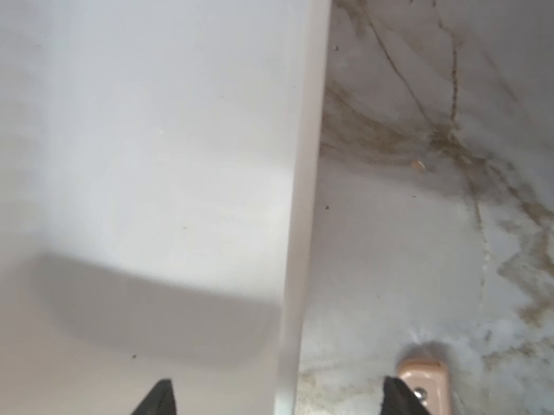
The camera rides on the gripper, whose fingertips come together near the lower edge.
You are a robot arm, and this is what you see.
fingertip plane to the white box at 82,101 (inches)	4.7
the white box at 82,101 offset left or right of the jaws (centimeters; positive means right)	-10.3
